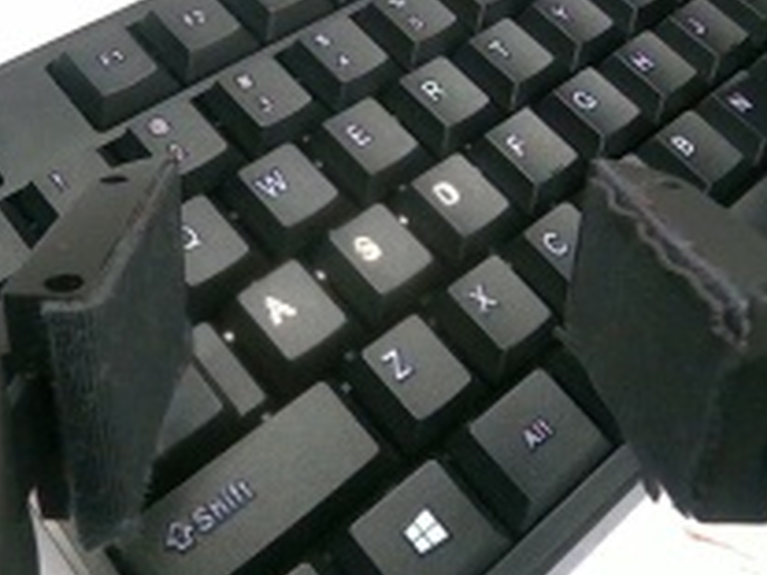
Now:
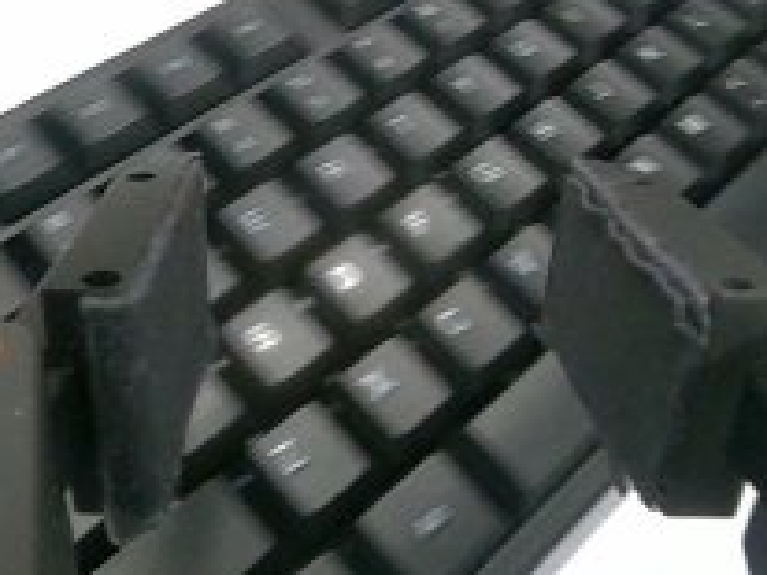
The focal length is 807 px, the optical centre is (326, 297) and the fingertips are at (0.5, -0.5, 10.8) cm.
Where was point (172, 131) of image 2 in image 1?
[267, 46]
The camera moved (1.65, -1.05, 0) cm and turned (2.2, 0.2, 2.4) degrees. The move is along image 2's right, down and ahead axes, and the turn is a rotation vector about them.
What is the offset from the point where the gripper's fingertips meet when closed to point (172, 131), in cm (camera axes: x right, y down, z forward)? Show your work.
Same point in image 1: (267, 46)
Lens distortion: small
Corrected for the turn = (267, 46) rotated by (-2.2, -0.2, -2.4) degrees = (255, 82)
Shift in x = 255 − 172 = 83 px
Pixels from centre = 255 − 326 = -71 px
Depth = (focal length × move right − pixels from centre × move ahead) / shift = (807 × 1.65 − (-71) × 0) / 83 = (1331.55 − 0) / 83 = 1331.55 / 83 = 16.0 cm
Right of the camera = (x − centre x) × depth / focal length = (172 − 326) × 16.0 / 807 = -3.1 cm
Down from the camera = (y − centre y) × depth / focal length = (131 − 297) × 16.0 / 807 = -3.3 cm
From the fingertips = (right, down, depth) − fingertips = (-3.1, -3.3, 16.0) − (0.5, -0.5, 10.8) = (-3.6, -2.8, 5.2) cm
Between the fingers? no
